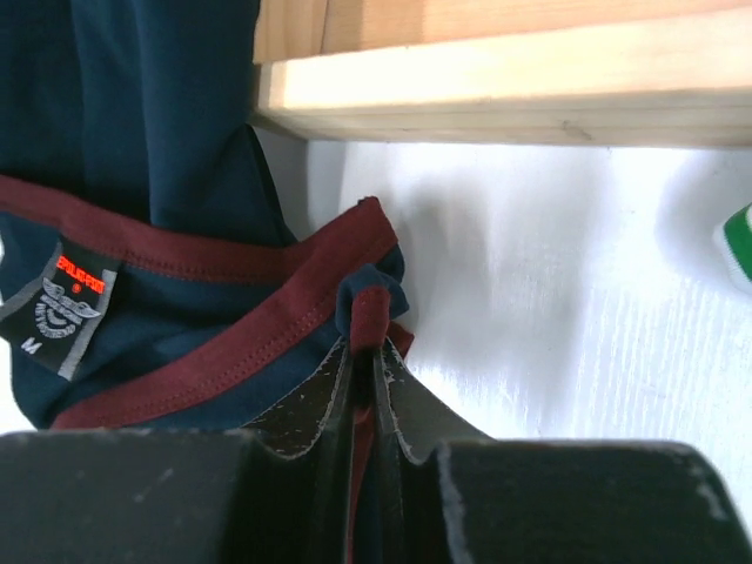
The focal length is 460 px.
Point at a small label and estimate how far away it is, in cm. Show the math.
Pixel: (51, 320)
Edges: (30, 355), (84, 248)
Span in the image = sqrt((84 - 30)**2 + (355 - 248)**2) = 120 px
Actual span ~ 4.4 cm
Distance = focal length * actual span / span in the image = 460 * 4.4 / 120 = 16.9 cm
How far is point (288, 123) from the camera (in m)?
0.184
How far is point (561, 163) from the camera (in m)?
0.156
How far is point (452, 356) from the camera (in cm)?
17.7
